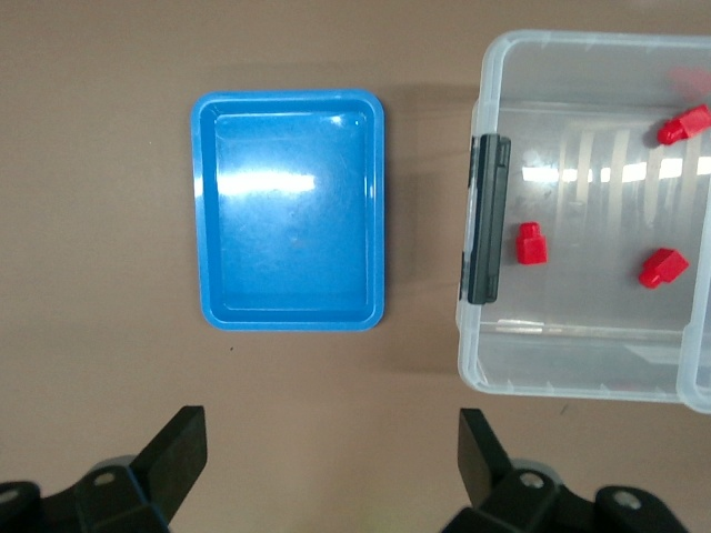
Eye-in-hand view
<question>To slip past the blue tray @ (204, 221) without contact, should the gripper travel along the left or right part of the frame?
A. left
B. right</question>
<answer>B</answer>
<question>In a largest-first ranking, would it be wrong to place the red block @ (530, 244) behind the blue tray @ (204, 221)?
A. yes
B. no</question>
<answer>B</answer>
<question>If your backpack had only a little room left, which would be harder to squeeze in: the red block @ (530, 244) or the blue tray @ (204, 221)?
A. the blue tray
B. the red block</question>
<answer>A</answer>
